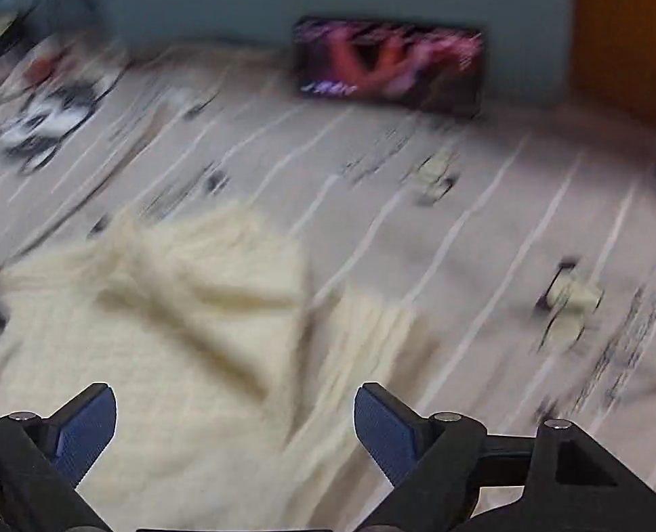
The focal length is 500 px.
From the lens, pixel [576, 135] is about 36.2 cm away.
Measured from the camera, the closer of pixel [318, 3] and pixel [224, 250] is pixel [224, 250].
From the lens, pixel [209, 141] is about 40.6 cm away.
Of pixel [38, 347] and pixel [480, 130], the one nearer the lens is pixel [38, 347].
